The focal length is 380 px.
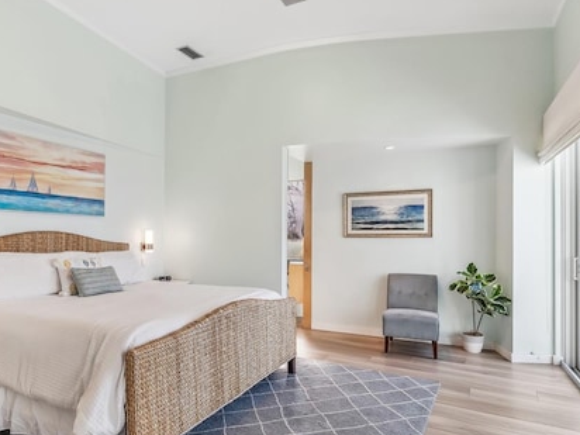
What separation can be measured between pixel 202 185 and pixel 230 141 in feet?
2.13

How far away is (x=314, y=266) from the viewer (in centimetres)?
507

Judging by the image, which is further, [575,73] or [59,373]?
[575,73]

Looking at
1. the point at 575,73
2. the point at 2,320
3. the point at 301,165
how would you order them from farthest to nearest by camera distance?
the point at 301,165, the point at 575,73, the point at 2,320

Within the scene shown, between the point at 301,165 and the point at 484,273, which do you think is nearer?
the point at 484,273

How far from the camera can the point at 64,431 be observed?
6.23 feet

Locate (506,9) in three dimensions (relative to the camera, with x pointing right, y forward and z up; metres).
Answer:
(1.93, 3.69, 1.87)

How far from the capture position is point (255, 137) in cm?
451

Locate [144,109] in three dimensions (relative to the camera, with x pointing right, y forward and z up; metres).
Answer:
(-1.76, 4.53, 1.30)

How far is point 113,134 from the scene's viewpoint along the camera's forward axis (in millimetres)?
4034

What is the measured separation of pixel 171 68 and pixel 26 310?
3483 mm

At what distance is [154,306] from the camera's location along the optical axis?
2456 millimetres

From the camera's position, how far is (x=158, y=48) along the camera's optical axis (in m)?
4.26

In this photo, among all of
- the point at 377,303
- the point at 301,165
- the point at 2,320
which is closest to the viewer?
the point at 2,320

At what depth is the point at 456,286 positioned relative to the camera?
4188 mm

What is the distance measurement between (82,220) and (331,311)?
10.4 ft

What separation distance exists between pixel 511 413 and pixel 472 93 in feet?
9.46

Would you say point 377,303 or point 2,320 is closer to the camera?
point 2,320

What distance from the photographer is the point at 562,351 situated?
12.2 feet

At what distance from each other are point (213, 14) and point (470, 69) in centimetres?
257

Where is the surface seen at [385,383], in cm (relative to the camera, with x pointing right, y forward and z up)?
(78, 321, -140)

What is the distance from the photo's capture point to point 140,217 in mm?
4588

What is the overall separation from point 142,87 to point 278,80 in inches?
63.6
